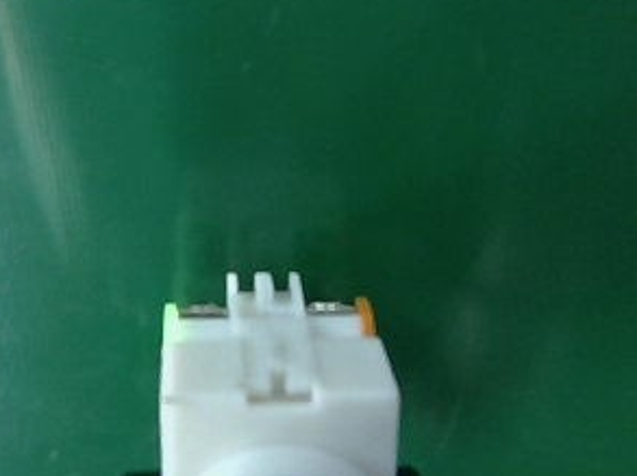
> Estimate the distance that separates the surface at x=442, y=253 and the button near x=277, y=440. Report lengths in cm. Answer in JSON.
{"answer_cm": 4.8}
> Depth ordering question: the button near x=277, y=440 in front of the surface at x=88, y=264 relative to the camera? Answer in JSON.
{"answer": true}
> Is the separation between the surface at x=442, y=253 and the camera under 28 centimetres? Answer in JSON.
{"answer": true}
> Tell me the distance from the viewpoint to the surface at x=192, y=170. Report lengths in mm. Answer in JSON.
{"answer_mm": 160}
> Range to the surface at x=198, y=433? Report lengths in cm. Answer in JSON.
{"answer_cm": 13.7}
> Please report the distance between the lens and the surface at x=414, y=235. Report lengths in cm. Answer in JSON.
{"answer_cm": 16.8}
